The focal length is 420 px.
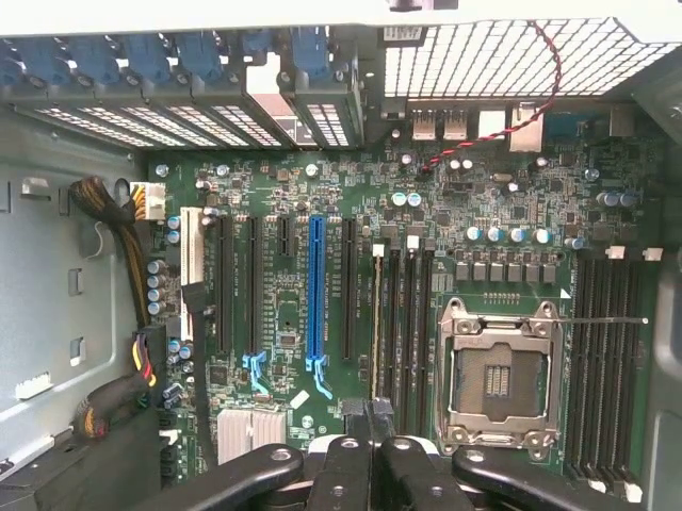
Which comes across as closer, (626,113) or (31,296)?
(31,296)

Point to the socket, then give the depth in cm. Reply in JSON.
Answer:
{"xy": [497, 373], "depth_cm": 26.3}

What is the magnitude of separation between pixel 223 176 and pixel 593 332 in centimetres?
25.2

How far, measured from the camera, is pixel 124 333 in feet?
0.886

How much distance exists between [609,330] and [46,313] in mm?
316

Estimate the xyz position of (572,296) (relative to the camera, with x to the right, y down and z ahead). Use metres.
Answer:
(0.144, 0.022, 0.257)

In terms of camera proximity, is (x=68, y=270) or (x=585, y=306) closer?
(x=68, y=270)

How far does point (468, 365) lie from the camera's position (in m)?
0.263

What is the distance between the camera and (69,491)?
0.191 m

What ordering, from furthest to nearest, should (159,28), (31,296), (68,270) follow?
(68,270), (31,296), (159,28)

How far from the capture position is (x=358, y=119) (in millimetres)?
199

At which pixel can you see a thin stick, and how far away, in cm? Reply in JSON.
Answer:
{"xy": [377, 319], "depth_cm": 26.8}

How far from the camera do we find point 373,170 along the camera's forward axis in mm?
265

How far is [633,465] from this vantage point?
25.7 centimetres

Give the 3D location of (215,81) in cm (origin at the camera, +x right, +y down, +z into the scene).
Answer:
(-4.8, -6.9, 16.0)

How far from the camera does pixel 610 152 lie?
0.250 metres

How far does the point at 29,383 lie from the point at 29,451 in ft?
0.104

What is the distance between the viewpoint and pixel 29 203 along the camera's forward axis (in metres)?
0.194
